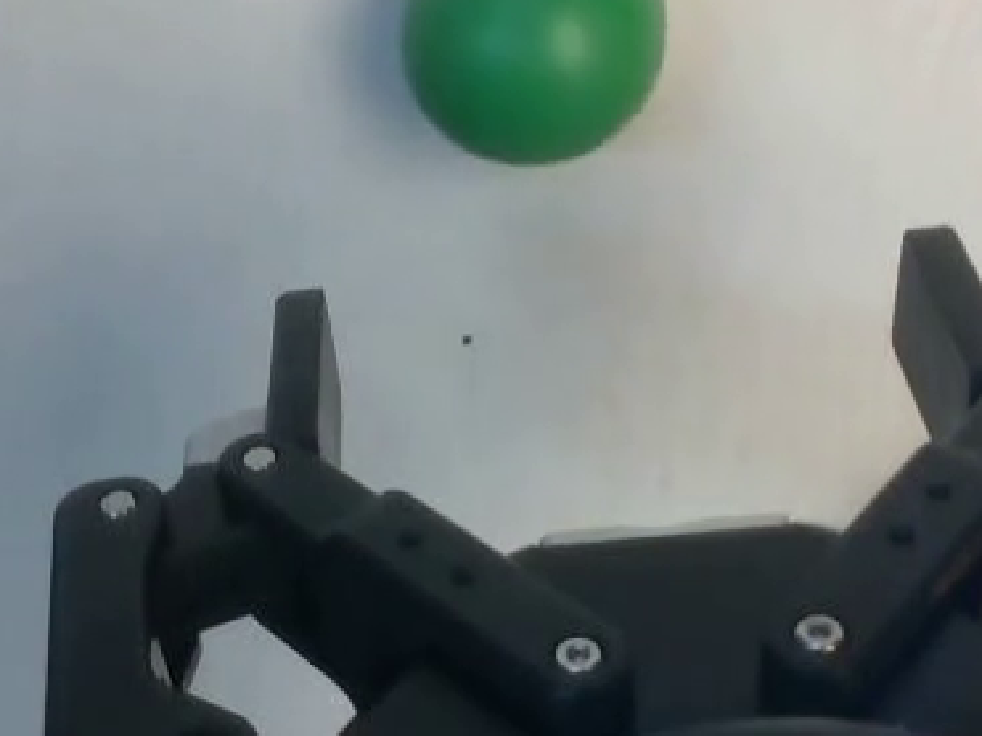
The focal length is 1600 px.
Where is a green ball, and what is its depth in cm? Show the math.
Position in the image: (535, 25)
Edge pixels: (403, 29), (665, 29)
Apparent span = 665 - 403 = 262 px
Actual span ≈ 4.3 cm
Distance from the camera = focal length * actual span / apparent span = 1600 * 4.3 / 262 = 26.3 cm
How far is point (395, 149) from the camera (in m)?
0.308
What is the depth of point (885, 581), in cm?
13.7
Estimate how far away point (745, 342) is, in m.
0.332
